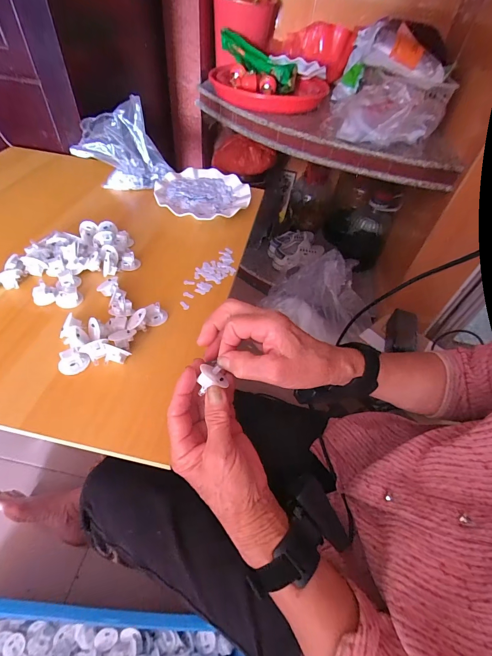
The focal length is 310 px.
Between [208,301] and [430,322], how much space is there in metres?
0.908

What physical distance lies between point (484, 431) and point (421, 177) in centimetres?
72.2

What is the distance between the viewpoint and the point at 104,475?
36.4cm

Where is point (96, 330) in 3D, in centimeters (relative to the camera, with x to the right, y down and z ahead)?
(-18.3, 0.3, 38.3)

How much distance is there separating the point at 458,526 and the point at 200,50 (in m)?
1.270

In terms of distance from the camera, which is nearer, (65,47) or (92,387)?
(92,387)

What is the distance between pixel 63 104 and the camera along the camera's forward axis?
0.664 m

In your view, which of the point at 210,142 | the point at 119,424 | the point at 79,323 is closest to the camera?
the point at 119,424

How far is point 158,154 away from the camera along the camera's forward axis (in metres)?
0.647

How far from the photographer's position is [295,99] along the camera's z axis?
0.861 meters

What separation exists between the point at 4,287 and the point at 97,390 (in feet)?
0.730

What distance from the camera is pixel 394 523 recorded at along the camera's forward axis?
1.035 feet

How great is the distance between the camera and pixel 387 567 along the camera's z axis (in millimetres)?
287

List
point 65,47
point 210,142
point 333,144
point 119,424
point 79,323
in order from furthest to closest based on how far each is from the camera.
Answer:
point 210,142 > point 65,47 > point 333,144 > point 79,323 > point 119,424

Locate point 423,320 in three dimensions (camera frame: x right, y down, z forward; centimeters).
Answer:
(60.7, -2.4, 107.6)

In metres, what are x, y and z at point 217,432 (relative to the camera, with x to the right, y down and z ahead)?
(-0.025, 0.092, 0.277)

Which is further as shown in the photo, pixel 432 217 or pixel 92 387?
pixel 432 217

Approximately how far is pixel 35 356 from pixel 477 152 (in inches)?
38.51

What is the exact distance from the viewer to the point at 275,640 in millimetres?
299

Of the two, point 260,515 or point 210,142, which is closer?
point 260,515

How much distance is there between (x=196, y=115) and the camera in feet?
3.648

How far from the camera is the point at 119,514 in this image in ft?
1.117

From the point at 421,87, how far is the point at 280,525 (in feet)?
3.389
